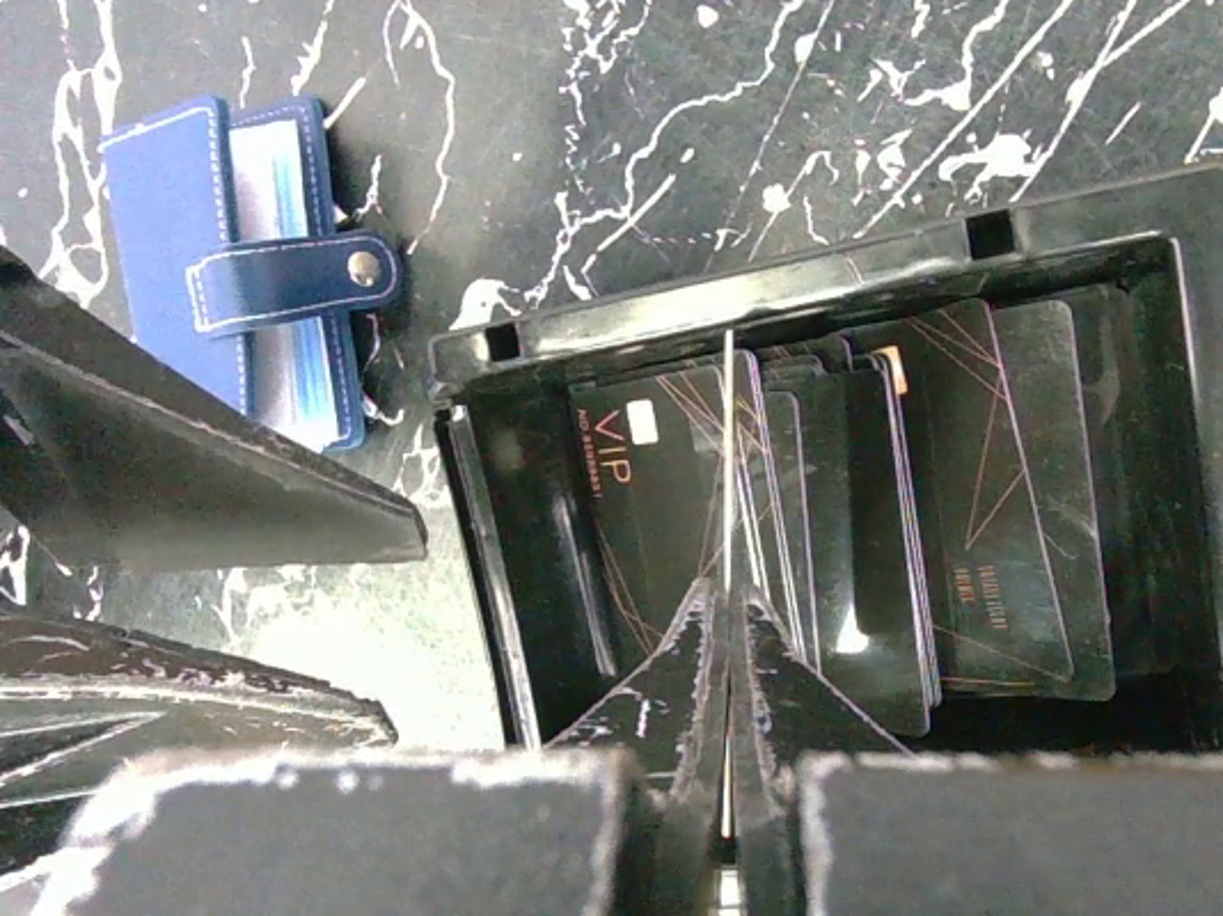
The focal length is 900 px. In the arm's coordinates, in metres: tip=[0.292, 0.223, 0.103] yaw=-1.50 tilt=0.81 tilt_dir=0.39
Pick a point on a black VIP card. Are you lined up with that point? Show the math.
Black VIP card: pixel (990, 580)
Where the gripper would land if lowered straight down: (825, 544)
Error right in the picture ≈ 0.039 m
Error up in the picture ≈ -0.007 m
Picture right, in the arm's axes = (cos(yaw), sin(yaw)) = (cos(-1.50), sin(-1.50)) = (0.071, -0.997)
Picture up, in the arm's axes = (-sin(yaw), cos(yaw)) = (0.997, 0.071)
Move = error right · picture right + error up · picture up = 0.039 · (0.071, -0.997) + (-0.007) · (0.997, 0.071) = (-0.004, -0.039) m
New position = tip + move = (0.292, 0.223) + (-0.004, -0.039) = (0.288, 0.184) m
Distance to move = √((-0.004)² + (-0.039)²) = 0.039 m
Lined up (within 0.02 m)? 0.039 ≥ 0.02, so no
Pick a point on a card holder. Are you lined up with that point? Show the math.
Card holder: pixel (207, 282)
Where the gripper would land if lowered straight down: (825, 544)
Error right in the picture ≈ -0.161 m
Error up in the picture ≈ 0.067 m
Picture right, in the arm's axes = (cos(yaw), sin(yaw)) = (cos(-1.50), sin(-1.50)) = (0.071, -0.997)
Picture up, in the arm's axes = (-sin(yaw), cos(yaw)) = (0.997, 0.071)
Move = error right · picture right + error up · picture up = -0.161 · (0.071, -0.997) + 0.067 · (0.997, 0.071) = (0.055, 0.165) m
New position = tip + move = (0.292, 0.223) + (0.055, 0.165) = (0.347, 0.388) m
Distance to move = √(0.055² + 0.165²) = 0.174 m
Lined up (within 0.02 m)? 0.174 ≥ 0.02, so no
